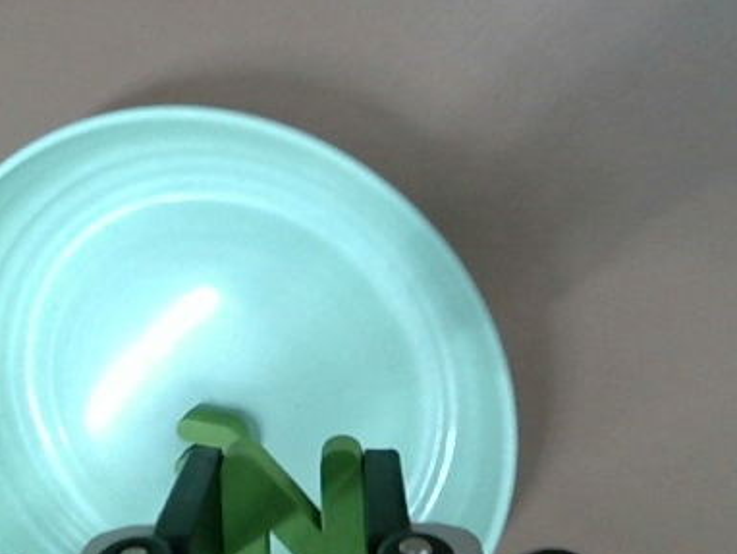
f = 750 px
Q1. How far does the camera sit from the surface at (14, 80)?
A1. roughly 24.0 centimetres

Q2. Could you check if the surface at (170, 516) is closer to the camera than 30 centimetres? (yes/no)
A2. yes

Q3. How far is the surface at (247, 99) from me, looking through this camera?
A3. roughly 23.2 centimetres

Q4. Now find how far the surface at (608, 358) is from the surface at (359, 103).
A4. roughly 11.2 centimetres

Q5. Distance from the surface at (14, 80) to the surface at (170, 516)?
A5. roughly 17.4 centimetres

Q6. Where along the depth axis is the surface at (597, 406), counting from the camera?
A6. roughly 24.5 centimetres

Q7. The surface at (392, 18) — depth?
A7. roughly 22.0 centimetres

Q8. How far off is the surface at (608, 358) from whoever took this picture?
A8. roughly 24.0 centimetres

